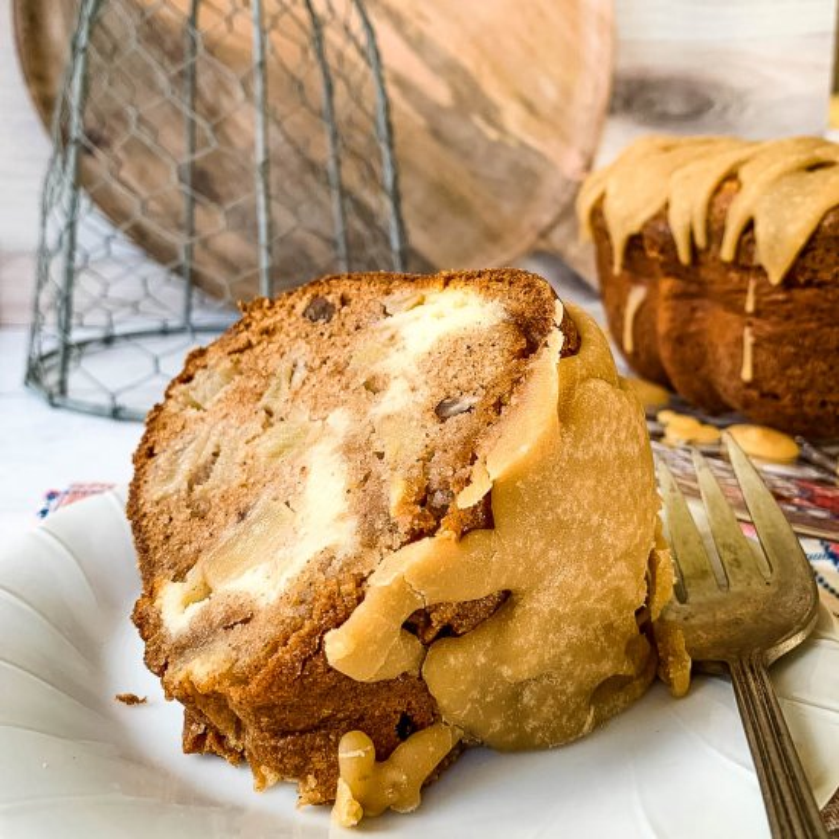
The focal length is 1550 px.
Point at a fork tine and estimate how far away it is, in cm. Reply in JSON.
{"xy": [768, 516], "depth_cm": 29.4}
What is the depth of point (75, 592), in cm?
28.0
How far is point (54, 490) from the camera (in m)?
0.382
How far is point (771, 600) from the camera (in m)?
0.268
